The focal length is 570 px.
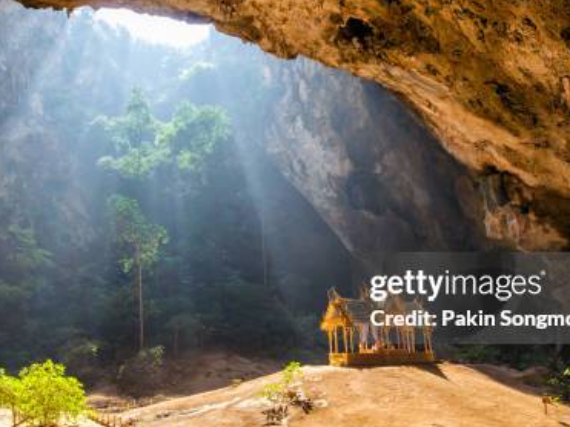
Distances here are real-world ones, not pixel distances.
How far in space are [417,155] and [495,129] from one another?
1442 centimetres

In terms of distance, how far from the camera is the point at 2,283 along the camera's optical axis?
28.4m

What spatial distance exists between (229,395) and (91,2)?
33.6 feet

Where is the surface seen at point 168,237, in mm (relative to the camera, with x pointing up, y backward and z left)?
(-1370, -32746, 6797)

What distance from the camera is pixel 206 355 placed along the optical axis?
93.9ft

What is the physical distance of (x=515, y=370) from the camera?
22.2 meters

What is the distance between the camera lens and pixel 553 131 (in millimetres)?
13254

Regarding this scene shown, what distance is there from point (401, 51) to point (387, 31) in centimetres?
57

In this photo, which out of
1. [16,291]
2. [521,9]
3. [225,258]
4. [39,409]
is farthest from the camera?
[225,258]

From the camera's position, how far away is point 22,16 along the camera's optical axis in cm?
3330

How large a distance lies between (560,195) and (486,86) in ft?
16.0

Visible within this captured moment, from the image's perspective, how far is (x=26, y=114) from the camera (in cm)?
3578

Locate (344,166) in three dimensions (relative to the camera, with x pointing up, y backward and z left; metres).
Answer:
(2.71, -32.61, -3.43)

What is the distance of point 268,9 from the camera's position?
1257cm

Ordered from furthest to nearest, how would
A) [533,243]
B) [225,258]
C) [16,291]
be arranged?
[225,258], [16,291], [533,243]

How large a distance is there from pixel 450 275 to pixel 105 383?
1866 cm

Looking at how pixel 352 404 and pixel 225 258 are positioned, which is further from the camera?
pixel 225 258

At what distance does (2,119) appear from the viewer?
33418mm

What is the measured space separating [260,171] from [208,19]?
26.3 meters

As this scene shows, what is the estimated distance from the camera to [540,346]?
24.8 meters

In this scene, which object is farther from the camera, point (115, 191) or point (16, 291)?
point (115, 191)

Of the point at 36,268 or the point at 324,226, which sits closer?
the point at 36,268

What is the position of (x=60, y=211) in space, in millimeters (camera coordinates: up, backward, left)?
(152, -34810, 13968)
